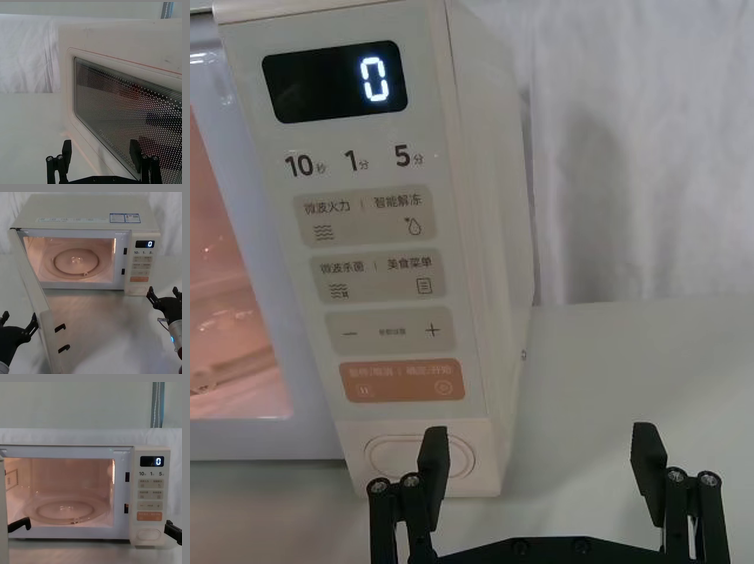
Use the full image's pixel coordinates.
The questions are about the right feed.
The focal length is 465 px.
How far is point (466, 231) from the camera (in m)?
0.19
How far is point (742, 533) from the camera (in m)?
0.23
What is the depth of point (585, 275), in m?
0.56
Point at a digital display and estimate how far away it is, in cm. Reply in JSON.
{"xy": [335, 82], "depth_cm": 16.9}
